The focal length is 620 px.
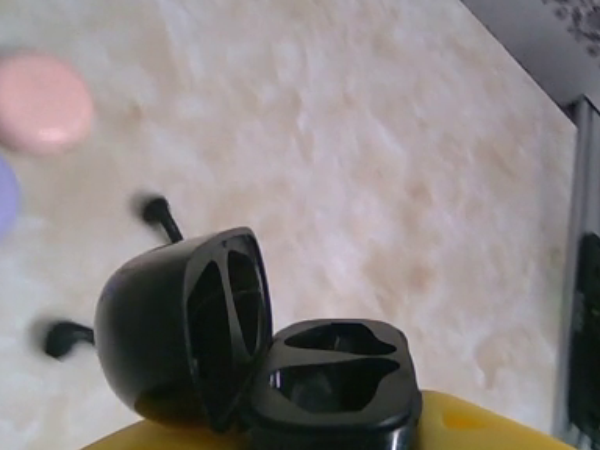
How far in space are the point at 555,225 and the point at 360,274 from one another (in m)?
0.260

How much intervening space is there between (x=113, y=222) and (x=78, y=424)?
9.3 cm

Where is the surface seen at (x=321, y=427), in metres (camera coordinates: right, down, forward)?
(0.002, 0.020, 0.061)

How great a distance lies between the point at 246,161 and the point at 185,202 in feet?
0.171

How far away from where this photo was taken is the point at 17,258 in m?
0.269

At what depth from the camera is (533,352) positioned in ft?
1.512

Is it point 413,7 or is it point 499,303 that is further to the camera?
point 413,7

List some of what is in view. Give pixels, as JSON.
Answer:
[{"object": "black charging case", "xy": [317, 405]}]

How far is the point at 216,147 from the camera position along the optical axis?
354 mm

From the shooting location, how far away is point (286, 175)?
378 mm

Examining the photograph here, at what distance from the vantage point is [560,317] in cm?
50.1

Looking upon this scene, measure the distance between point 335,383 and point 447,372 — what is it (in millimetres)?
341

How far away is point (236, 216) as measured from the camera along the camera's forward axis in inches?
13.57

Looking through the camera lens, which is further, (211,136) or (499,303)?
(499,303)

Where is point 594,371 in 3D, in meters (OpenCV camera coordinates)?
(0.237, 0.117, 0.485)

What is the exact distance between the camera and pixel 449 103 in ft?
1.711

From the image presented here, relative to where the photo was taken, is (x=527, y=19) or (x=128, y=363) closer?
(x=128, y=363)

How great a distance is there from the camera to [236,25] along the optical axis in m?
0.402
